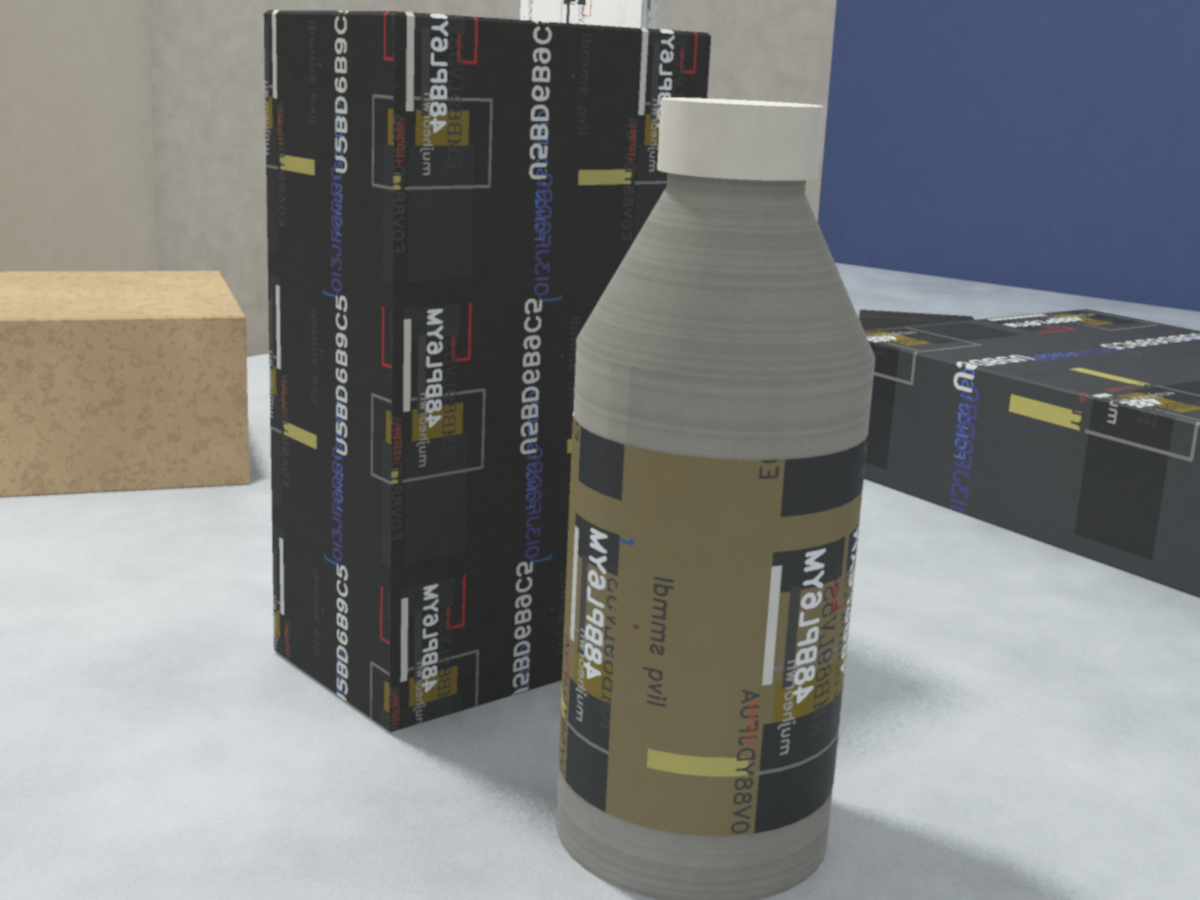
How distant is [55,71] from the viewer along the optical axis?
13.313 ft

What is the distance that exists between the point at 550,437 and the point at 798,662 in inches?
4.15

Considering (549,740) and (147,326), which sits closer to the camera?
(549,740)

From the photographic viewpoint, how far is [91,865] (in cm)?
28.0

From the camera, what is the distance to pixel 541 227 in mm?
333

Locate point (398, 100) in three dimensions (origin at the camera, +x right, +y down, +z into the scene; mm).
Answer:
(-43, -74, 301)

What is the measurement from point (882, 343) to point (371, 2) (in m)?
4.010

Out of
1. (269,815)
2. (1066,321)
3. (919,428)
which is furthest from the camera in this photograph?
(1066,321)

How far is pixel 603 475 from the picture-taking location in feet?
0.868

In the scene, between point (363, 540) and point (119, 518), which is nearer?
point (363, 540)

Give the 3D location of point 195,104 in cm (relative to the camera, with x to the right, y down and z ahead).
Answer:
(-127.9, -109.3, 449.7)

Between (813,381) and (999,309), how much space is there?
2.636 feet

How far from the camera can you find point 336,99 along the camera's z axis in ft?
1.044

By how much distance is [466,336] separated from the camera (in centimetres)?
32.7

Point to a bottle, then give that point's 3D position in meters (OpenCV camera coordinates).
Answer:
[713, 523], at (0.020, 0.013, 0.256)

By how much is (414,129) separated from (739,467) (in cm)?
11.0

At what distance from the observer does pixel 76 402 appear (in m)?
0.498

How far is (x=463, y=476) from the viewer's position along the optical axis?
1.101 feet
